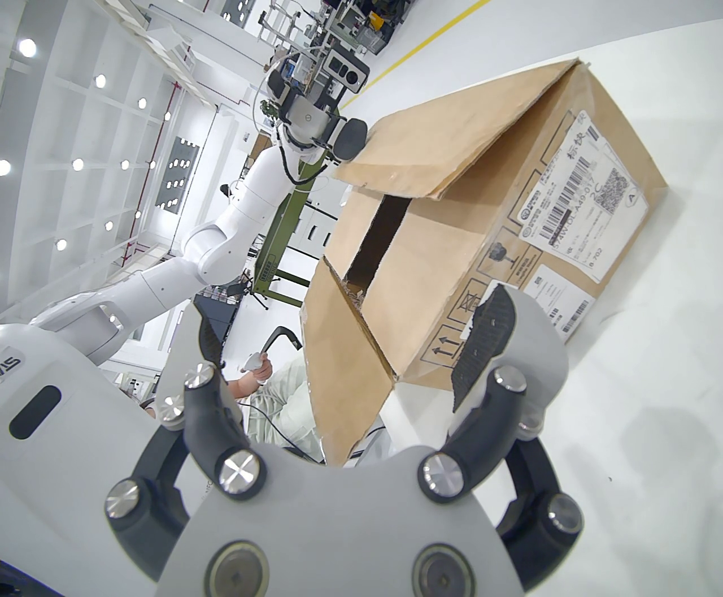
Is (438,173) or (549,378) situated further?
(438,173)

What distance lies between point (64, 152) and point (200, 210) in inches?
100.77

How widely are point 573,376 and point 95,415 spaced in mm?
516

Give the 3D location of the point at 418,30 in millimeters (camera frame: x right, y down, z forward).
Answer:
(731, -2713, 2666)

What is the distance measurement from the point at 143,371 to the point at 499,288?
668.0 centimetres

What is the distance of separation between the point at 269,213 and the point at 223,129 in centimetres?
681.2

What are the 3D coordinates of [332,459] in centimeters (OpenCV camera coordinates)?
(-1.6, 16.0, 24.8)

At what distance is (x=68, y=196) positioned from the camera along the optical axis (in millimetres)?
4264

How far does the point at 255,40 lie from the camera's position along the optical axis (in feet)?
16.760

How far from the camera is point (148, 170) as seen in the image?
19.538 feet

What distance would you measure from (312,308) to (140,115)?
7393mm

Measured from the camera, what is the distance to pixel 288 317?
3349mm

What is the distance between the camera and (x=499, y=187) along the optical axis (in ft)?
0.545

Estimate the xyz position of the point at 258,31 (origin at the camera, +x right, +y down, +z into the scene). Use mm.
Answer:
(-1862, -5228, 5203)

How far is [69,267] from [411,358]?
22.995 feet

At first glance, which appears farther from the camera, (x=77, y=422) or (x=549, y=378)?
(x=77, y=422)

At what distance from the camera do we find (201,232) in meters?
0.554

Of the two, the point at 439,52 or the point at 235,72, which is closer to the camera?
the point at 439,52

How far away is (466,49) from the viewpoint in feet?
5.690

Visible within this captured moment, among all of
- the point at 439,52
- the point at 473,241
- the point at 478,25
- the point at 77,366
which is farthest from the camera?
the point at 439,52

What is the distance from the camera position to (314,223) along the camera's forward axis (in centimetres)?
223.4

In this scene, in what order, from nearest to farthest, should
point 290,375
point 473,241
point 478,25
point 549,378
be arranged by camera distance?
point 549,378
point 473,241
point 290,375
point 478,25

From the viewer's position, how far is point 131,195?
5869mm
